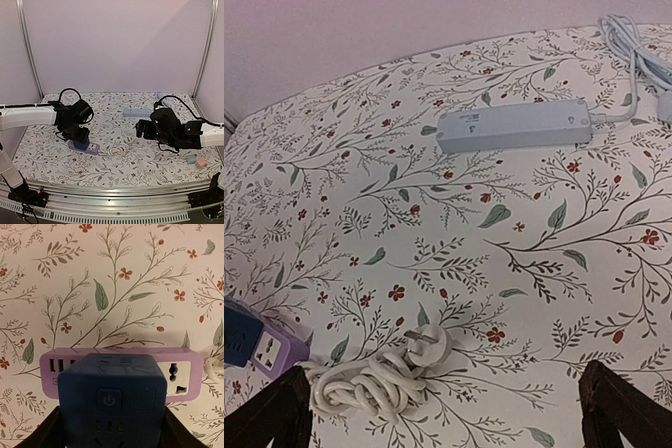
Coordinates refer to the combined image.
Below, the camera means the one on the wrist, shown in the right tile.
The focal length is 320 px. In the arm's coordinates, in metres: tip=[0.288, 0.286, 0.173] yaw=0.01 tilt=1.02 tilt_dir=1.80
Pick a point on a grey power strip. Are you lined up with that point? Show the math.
Grey power strip: pixel (513, 126)
Going straight down, the gripper lands at: (514, 390)
Offset right in the image ≈ 0.035 m
Offset up in the image ≈ 0.250 m
Image right, in the arm's axes = (cos(yaw), sin(yaw)) = (cos(0.01), sin(0.01)) = (1.000, 0.010)
Image up, in the arm's axes = (-sin(yaw), cos(yaw)) = (-0.010, 1.000)
Move = offset right × image right + offset up × image up = 0.035 × (1.000, 0.010) + 0.250 × (-0.010, 1.000) = (0.033, 0.250) m
New position = tip + move = (0.288, 0.286) + (0.033, 0.250) = (0.321, 0.536) m
Distance to move = √(0.033² + 0.250²) = 0.252 m
Lined up (within 0.02 m)? 0.252 ≥ 0.02, so no
